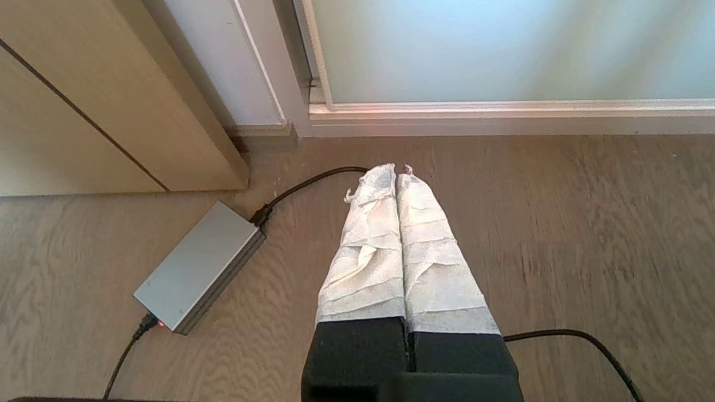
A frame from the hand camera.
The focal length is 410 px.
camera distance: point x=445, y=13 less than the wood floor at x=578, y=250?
yes
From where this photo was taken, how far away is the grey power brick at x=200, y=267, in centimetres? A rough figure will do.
71
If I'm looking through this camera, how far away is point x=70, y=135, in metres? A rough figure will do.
0.62
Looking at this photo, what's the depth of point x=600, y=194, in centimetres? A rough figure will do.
78
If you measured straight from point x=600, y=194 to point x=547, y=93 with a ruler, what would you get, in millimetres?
217
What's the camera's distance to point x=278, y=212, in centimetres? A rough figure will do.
81
